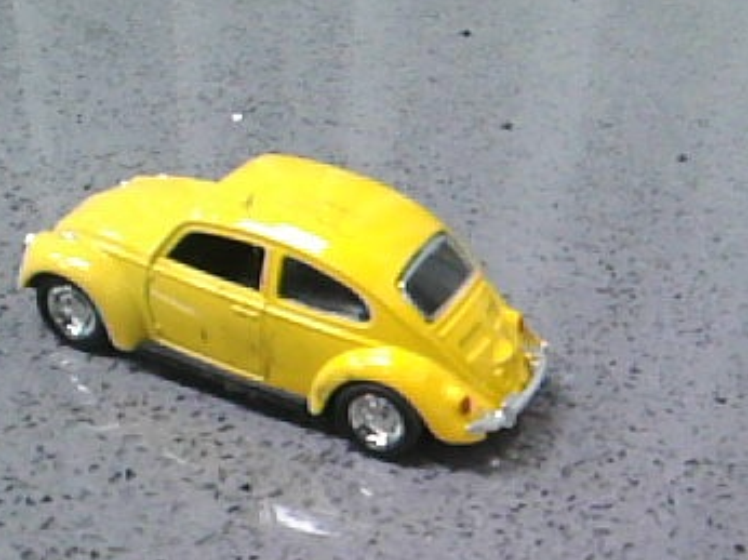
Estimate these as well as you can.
Input: is the car over 100mm wide
Answer yes or no.
Output: no
